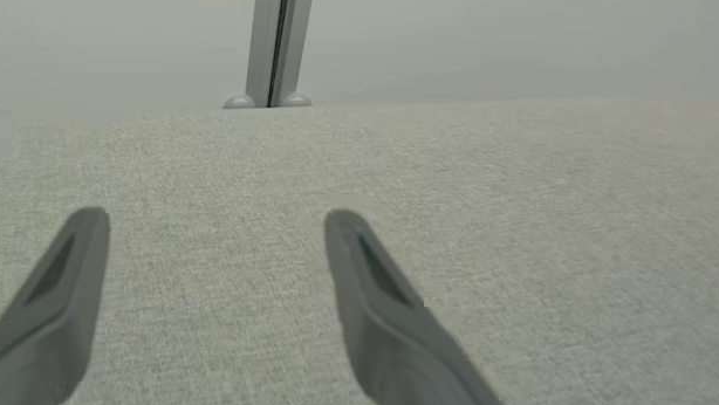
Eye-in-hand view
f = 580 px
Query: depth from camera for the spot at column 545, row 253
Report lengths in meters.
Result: 0.270 meters
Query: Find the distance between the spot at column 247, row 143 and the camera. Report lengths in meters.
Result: 0.316 meters
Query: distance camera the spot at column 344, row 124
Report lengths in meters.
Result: 0.363 meters
